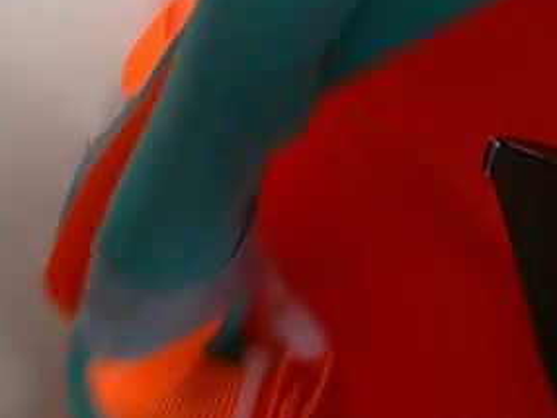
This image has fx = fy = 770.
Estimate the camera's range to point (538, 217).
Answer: 9.5 cm
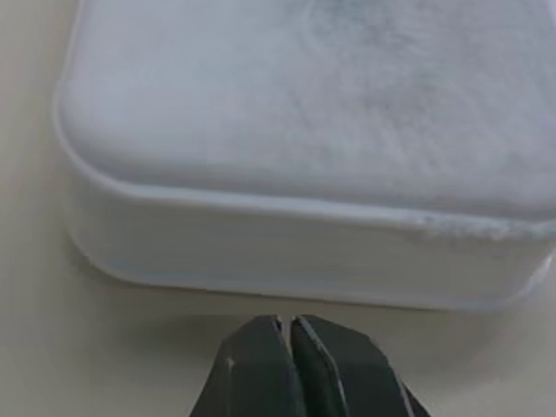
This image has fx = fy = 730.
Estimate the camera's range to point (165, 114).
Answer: 9.8 cm
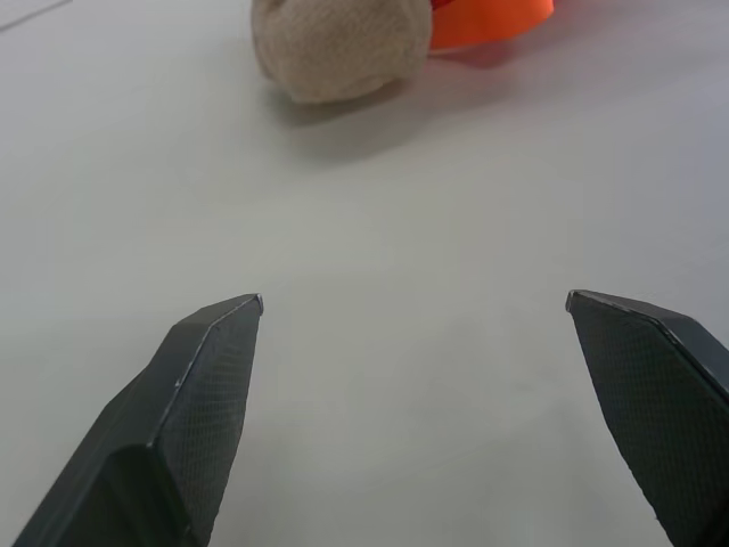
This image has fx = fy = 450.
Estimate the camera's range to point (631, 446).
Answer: 7.7 cm
